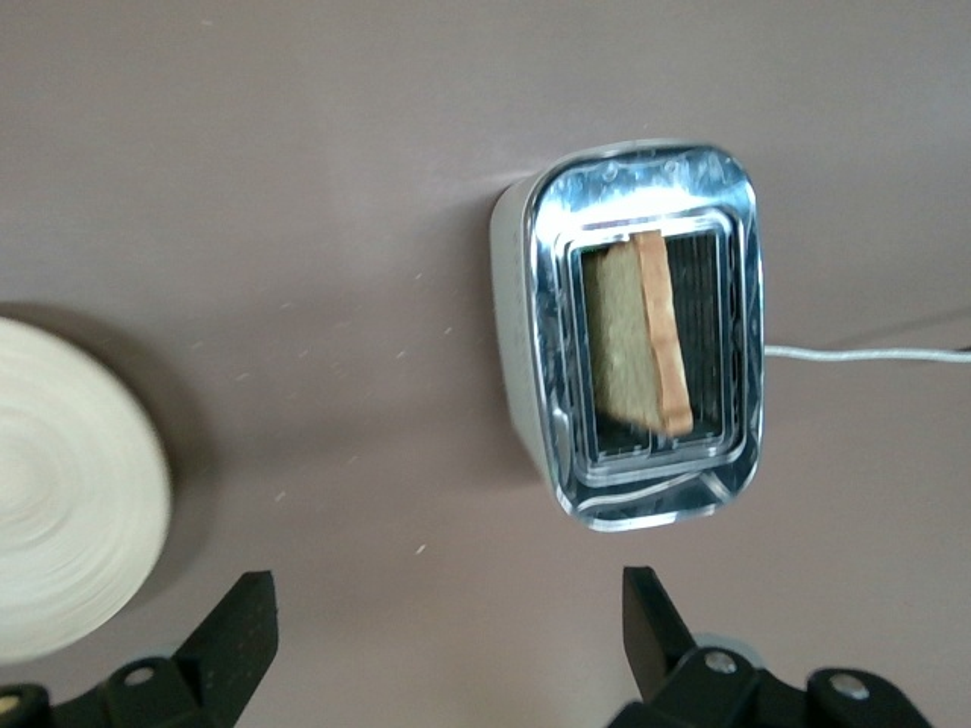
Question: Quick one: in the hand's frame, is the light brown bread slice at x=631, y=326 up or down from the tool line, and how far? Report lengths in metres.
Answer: up: 0.062

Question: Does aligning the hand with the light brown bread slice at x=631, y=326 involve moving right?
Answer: yes

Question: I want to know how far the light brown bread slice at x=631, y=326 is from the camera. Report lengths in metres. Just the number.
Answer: 0.344

